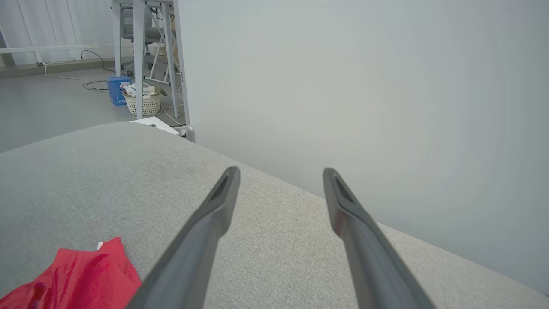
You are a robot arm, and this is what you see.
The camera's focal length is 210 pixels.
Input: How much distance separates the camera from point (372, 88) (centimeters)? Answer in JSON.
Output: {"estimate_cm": 45.7}
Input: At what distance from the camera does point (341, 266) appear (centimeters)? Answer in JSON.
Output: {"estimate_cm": 28.7}
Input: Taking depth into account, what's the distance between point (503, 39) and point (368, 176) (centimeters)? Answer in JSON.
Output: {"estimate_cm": 35.2}
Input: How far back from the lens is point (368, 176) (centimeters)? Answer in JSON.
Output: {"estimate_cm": 53.6}
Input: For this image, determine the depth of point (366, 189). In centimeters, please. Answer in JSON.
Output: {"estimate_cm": 55.1}
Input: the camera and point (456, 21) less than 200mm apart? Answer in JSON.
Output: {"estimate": false}
